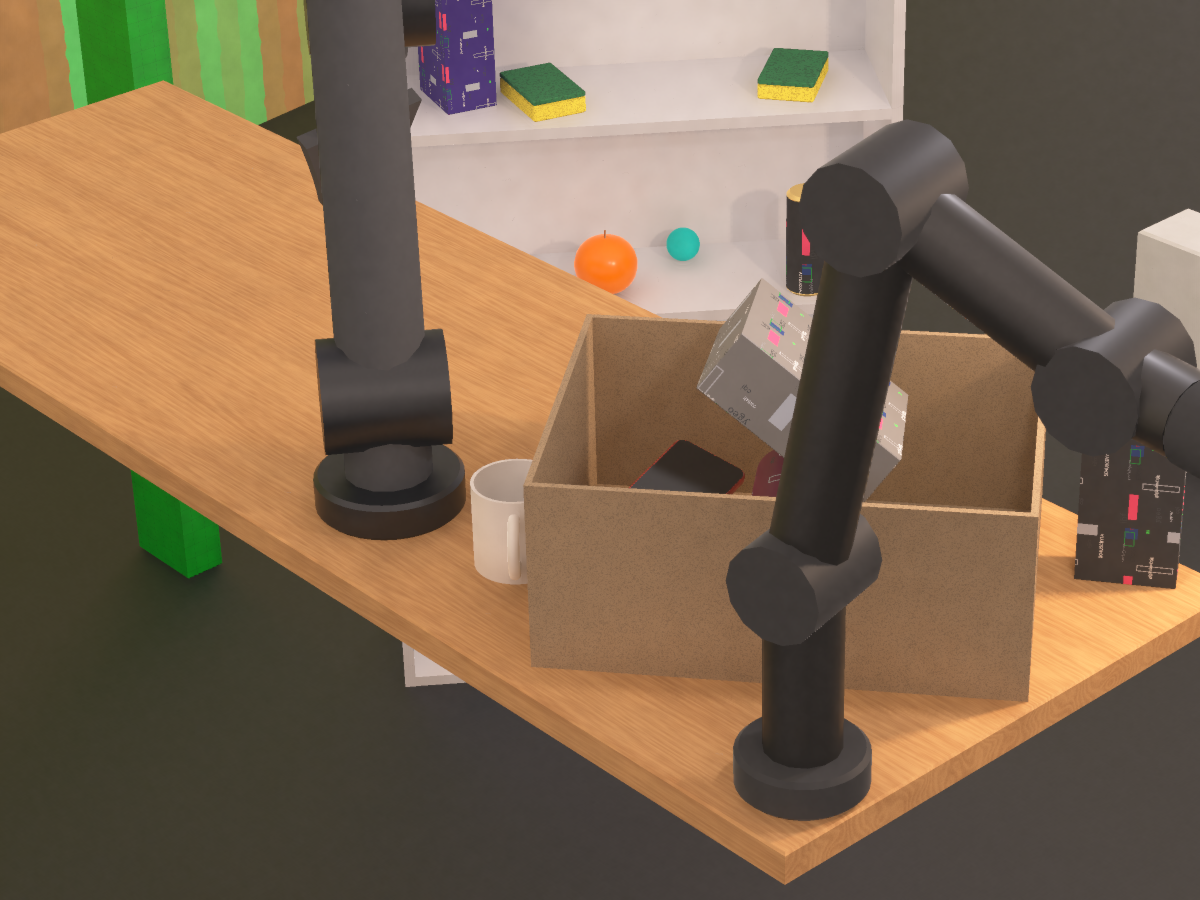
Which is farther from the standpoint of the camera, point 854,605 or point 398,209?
point 398,209

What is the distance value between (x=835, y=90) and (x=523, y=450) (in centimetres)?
105.3

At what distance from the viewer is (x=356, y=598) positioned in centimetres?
253.4

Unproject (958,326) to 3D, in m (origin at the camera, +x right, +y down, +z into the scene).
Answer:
(0.575, -0.198, 4.765)

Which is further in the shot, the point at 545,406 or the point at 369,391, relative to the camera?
the point at 545,406

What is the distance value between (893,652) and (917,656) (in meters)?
0.019

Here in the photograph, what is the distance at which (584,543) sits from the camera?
234.6 cm

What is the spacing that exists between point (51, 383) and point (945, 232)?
117.9 centimetres

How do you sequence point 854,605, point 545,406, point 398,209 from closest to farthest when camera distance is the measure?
point 854,605 → point 398,209 → point 545,406

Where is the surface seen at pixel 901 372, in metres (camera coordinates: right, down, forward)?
(0.259, -0.067, 2.557)

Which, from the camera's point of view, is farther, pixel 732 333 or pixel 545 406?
pixel 545 406

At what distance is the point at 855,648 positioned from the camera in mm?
2352

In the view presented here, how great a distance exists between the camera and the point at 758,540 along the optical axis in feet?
7.035

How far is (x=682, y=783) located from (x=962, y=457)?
1.569 ft

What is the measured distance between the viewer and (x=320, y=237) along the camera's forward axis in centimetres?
313.5

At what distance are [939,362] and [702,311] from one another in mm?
1141

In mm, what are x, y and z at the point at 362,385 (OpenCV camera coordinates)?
(-203, -55, 2539)

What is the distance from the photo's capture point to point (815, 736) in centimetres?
220.7

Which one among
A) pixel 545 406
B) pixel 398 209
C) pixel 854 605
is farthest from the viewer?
pixel 545 406

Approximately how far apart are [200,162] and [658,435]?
0.902 meters

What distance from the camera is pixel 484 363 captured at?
2876mm

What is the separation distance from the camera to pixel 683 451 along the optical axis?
100.99 inches

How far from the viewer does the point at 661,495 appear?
231.2 cm
